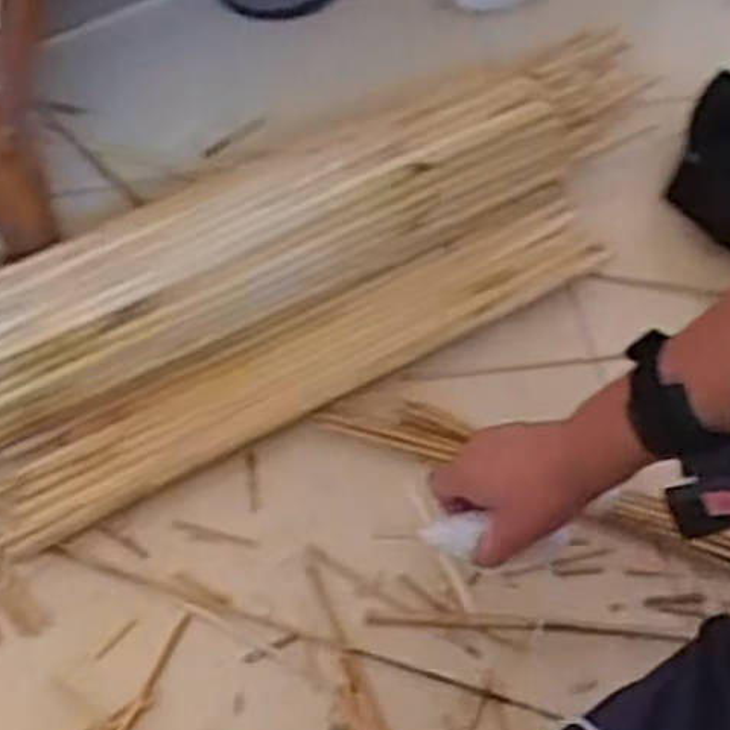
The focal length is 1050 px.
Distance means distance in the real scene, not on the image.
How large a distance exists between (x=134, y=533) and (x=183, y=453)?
0.221 ft

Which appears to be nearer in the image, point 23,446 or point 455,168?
point 23,446

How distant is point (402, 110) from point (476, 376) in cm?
21.0

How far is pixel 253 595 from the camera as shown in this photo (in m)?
0.719

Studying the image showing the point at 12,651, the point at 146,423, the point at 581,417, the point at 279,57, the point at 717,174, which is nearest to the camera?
the point at 581,417

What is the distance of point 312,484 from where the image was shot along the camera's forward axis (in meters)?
0.758

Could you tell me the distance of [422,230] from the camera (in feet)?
2.687

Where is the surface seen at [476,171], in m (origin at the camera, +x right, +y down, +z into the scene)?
(0.083, -0.146, 0.822)

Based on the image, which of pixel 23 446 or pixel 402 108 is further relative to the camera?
pixel 402 108

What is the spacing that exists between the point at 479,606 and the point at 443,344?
20.2cm

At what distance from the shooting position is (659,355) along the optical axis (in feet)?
1.830

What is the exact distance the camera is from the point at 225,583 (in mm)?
721

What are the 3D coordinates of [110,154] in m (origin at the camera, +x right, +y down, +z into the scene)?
(-0.214, -0.176, 0.876)

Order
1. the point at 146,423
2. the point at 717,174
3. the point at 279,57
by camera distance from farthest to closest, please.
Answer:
the point at 279,57 > the point at 717,174 > the point at 146,423

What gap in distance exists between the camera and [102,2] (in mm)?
1079

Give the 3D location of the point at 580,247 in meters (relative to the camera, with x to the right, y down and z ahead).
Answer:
(0.164, -0.090, 0.844)

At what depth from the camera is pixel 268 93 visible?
1.024 metres

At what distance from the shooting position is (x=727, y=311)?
1.651ft

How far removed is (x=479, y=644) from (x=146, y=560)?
0.237 meters

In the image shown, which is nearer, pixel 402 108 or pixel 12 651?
pixel 12 651

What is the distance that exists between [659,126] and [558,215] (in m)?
0.128

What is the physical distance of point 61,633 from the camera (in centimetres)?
69.6

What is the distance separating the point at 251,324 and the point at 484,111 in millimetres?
239
